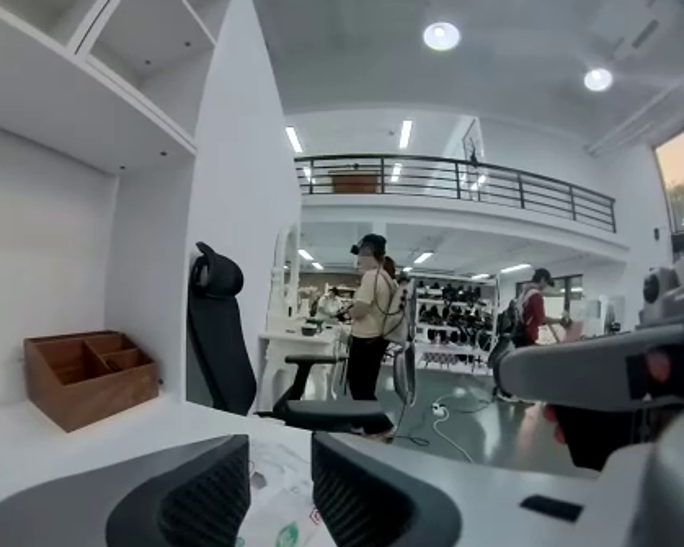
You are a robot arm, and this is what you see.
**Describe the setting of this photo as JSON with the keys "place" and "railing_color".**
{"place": "large indoor workspace with an upper balcony", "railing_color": "black"}

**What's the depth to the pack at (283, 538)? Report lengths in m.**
0.12 meters

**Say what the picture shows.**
A gripper's dark jaws reach over a white desk with a brown organizer, while people stand in a bright indoor workspace behind it.

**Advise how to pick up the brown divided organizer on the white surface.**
Grip an outer wall and keep it level.

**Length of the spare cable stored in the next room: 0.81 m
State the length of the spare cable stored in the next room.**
0.81 m

